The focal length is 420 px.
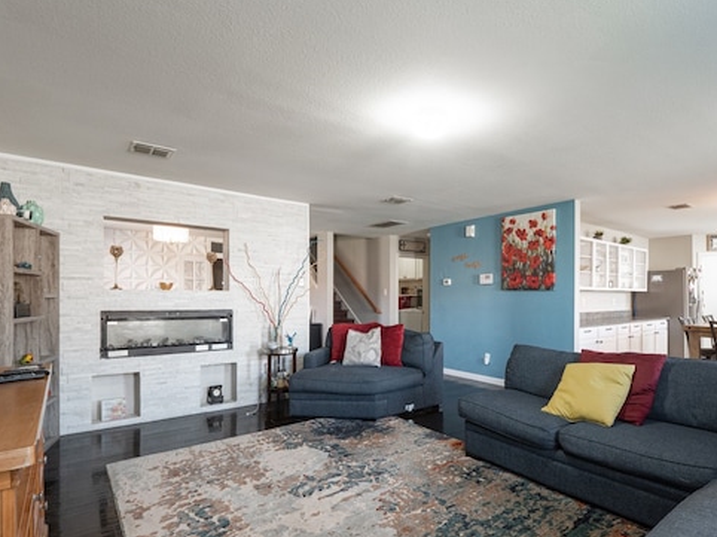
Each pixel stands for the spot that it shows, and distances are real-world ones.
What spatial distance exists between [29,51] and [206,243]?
16.2ft

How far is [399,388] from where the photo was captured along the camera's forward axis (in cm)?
408

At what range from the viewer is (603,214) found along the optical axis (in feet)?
18.9

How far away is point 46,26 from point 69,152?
197cm

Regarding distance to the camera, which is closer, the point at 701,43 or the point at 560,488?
the point at 701,43

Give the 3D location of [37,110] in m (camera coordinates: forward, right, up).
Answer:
(2.90, -1.96, 0.96)

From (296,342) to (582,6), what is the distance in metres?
4.44

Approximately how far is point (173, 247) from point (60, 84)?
4.54 meters

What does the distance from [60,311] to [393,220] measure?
418 centimetres

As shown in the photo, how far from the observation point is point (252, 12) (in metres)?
1.84

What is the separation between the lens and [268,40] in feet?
6.63

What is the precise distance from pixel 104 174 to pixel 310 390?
276 centimetres

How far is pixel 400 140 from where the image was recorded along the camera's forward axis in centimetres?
315

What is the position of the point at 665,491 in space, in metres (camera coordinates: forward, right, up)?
(1.87, 1.52, -1.11)

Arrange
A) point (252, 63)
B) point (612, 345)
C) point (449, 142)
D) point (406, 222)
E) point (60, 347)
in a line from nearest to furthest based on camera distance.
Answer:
point (252, 63)
point (449, 142)
point (60, 347)
point (612, 345)
point (406, 222)

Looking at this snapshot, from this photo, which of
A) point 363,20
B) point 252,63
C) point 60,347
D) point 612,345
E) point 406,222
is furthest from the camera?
point 406,222

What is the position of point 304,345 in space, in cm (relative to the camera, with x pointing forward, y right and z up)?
(533, -66, -99)

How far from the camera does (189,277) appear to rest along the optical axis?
22.8ft

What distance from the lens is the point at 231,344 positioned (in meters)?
4.76

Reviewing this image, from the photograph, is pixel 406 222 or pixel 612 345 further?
pixel 406 222

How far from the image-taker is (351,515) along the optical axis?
88.2 inches

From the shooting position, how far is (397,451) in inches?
124

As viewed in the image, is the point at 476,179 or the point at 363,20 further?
the point at 476,179
